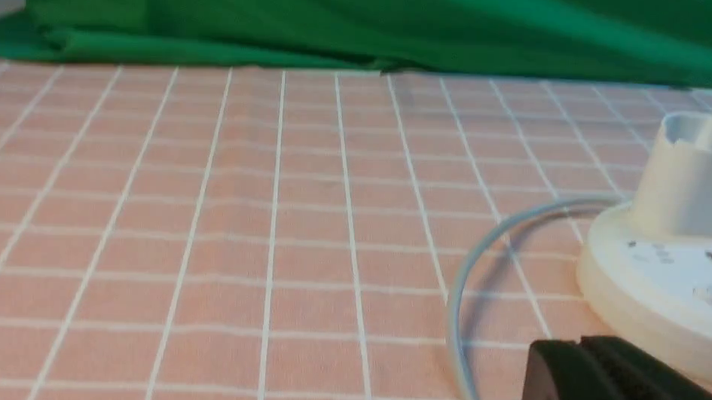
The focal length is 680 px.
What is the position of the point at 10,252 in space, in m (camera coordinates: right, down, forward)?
(-0.190, 0.029, 0.365)

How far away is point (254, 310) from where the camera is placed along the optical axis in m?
0.346

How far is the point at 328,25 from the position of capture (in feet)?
2.049

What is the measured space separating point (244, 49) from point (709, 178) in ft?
1.319

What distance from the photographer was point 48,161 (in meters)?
0.450

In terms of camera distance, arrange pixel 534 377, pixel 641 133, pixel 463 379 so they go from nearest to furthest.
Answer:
pixel 534 377
pixel 463 379
pixel 641 133

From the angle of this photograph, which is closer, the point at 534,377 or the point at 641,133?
the point at 534,377

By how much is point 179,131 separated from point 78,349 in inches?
9.02

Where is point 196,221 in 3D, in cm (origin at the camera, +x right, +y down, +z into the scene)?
(-9.7, 1.3, 40.9)

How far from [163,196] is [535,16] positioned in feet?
1.258

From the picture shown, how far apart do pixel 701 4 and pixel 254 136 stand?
0.430 m

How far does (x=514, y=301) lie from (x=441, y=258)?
51 mm

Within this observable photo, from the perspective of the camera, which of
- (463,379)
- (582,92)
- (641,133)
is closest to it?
(463,379)

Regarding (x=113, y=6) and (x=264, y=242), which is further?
(x=113, y=6)

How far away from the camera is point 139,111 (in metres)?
0.525

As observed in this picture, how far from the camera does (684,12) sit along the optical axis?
645 millimetres

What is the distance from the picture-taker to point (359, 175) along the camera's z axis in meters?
0.476

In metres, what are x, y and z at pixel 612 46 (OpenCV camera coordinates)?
(0.236, -0.142, 0.649)

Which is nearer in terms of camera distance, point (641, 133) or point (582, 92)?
point (641, 133)

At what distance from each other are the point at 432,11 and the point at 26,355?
0.454 metres

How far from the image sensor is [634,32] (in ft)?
2.132

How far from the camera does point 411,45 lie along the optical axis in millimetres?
638

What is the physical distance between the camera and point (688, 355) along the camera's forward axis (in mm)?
337
